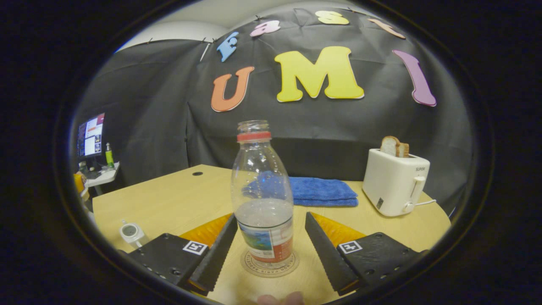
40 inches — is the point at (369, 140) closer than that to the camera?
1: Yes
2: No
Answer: 1
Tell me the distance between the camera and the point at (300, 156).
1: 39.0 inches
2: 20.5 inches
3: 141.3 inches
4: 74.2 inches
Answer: 2
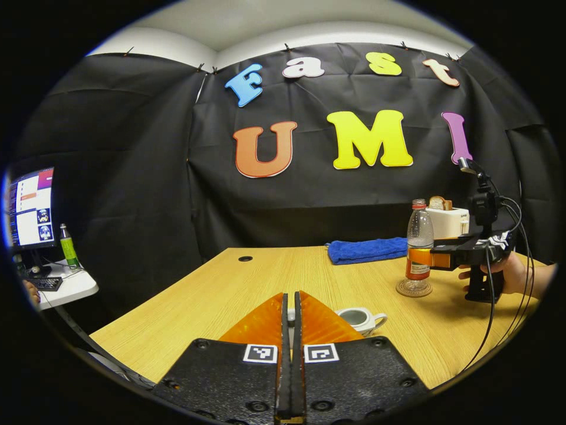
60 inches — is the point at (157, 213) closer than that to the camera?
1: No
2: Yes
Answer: 2
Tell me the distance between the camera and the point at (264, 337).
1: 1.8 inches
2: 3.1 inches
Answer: 2
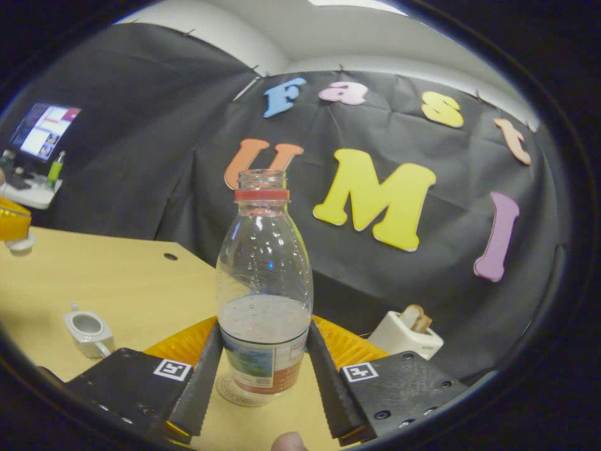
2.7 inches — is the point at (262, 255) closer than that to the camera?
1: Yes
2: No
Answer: 2
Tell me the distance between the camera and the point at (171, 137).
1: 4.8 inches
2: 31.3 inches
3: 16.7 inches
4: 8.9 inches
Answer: 2
